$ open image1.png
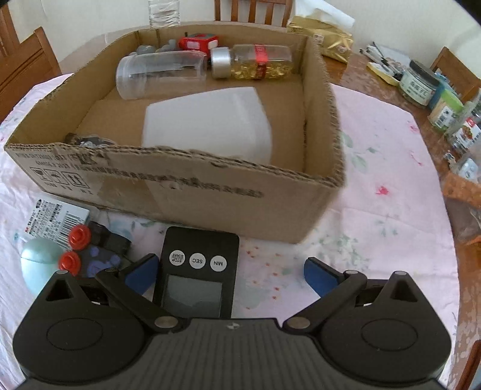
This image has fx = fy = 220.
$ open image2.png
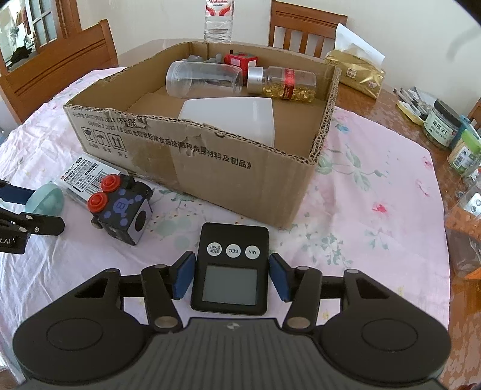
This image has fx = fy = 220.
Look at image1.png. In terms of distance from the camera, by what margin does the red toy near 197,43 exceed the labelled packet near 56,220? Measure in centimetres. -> 6.7 centimeters
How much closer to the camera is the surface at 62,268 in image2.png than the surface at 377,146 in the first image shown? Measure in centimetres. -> 6.3 centimeters
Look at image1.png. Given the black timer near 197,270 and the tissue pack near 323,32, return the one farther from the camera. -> The tissue pack
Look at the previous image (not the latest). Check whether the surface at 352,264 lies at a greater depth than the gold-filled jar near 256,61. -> No
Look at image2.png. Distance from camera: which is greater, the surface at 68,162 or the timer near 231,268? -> The surface at 68,162
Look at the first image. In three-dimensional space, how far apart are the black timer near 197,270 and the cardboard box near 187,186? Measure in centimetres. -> 5.1 centimeters
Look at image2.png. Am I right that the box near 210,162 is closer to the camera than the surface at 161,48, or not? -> Yes
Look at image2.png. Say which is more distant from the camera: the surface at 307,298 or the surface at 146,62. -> The surface at 146,62
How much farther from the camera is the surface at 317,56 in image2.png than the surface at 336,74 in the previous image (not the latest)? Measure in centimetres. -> 59.8 centimeters
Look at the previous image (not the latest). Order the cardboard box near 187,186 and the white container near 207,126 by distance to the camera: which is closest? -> The cardboard box
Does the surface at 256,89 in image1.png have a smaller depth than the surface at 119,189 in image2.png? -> No
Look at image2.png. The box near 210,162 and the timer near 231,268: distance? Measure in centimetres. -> 6.9 centimeters
